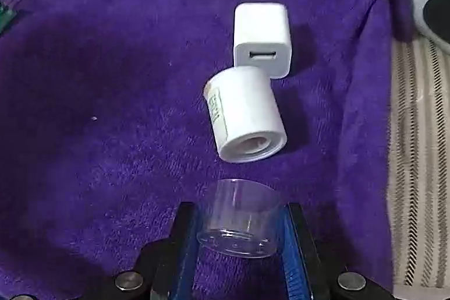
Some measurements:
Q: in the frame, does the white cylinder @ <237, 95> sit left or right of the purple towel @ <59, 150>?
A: right
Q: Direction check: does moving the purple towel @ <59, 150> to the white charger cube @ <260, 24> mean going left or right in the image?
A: right
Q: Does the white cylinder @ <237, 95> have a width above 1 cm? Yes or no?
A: yes
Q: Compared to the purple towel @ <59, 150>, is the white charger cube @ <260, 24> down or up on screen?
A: up
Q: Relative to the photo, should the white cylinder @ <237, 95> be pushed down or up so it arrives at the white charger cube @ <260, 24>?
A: up
